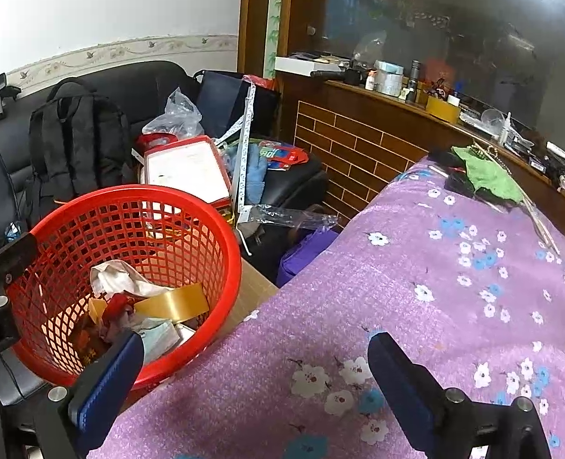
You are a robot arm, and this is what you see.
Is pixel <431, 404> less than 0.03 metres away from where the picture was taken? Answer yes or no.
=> No
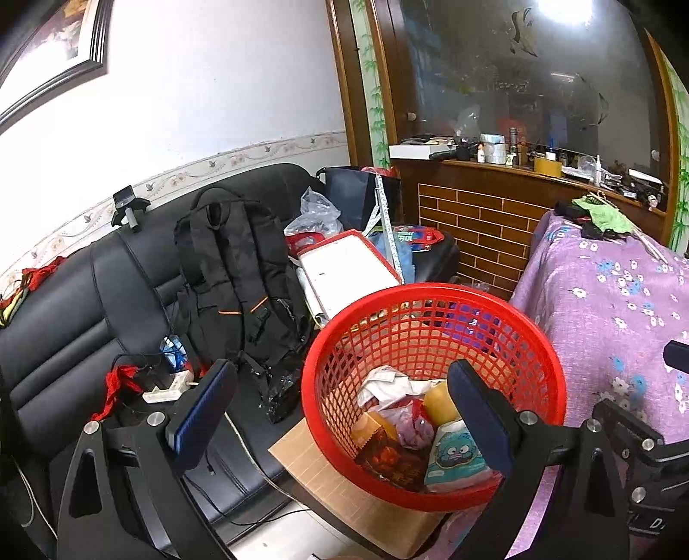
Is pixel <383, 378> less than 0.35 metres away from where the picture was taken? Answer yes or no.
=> Yes
